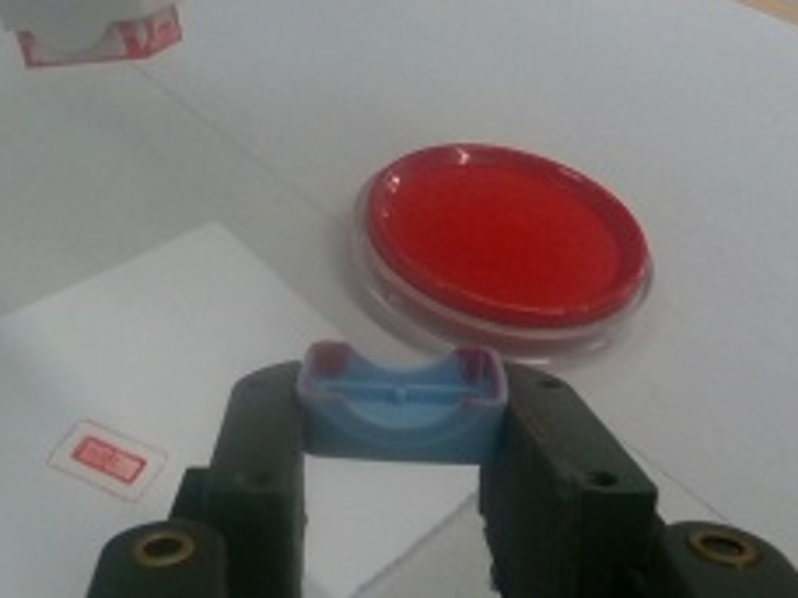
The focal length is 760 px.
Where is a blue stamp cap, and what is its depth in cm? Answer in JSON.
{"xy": [400, 407], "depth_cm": 8.3}
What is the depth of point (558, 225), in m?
0.206
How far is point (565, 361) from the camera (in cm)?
18.8
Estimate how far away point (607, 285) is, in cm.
19.0
